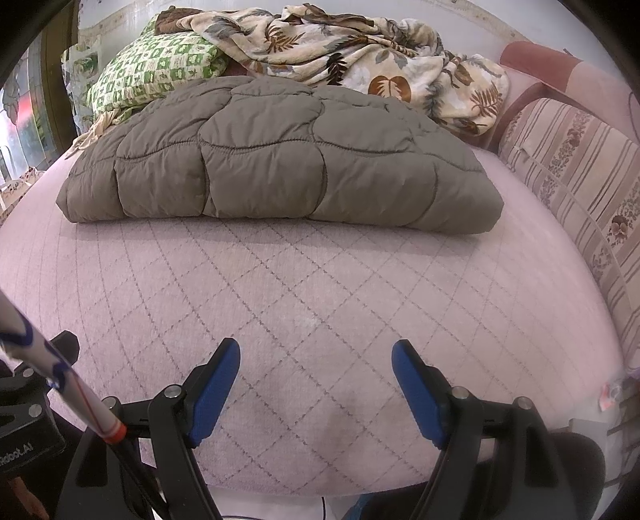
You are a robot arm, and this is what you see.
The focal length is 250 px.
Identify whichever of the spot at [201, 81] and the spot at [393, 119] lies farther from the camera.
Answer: The spot at [201, 81].
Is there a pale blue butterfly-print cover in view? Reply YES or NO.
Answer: NO.
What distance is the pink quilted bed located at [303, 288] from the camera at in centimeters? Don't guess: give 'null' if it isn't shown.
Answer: Roughly 19 centimeters.
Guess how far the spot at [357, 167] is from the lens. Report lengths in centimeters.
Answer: Roughly 18 centimeters.
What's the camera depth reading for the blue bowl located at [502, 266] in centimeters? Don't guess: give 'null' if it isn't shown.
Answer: null
